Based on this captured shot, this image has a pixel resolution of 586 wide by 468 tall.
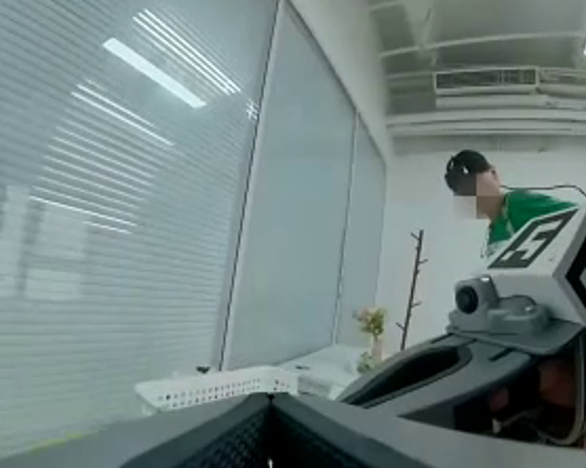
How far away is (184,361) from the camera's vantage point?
0.886m

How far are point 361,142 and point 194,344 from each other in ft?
6.142

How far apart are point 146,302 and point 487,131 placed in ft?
10.442

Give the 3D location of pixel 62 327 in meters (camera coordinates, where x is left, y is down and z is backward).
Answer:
(0.490, 0.202, -0.567)

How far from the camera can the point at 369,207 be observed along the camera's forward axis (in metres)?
2.502

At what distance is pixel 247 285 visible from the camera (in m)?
1.121

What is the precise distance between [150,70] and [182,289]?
0.611 m

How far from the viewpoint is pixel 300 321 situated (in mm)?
1506

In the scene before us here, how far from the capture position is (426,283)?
2.851 metres

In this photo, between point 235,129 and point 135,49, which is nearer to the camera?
point 135,49

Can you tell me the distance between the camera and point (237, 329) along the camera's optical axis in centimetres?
107.7

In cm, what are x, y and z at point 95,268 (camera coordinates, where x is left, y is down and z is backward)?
(44.4, 7.9, -64.0)

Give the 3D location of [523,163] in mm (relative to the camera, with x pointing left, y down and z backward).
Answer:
(-2290, -699, -2774)

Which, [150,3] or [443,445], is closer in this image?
[443,445]

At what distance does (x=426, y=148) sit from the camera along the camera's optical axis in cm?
315.6

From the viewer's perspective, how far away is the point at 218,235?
996mm

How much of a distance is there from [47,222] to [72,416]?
1.465 feet

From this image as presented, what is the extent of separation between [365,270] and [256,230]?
154.5 centimetres

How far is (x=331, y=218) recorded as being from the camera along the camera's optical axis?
1.805 meters

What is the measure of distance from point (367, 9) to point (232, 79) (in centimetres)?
212.5

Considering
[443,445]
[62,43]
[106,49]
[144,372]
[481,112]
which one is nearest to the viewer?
[443,445]

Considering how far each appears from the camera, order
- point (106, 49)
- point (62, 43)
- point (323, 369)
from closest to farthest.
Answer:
1. point (62, 43)
2. point (106, 49)
3. point (323, 369)

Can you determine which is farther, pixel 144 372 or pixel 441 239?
pixel 441 239
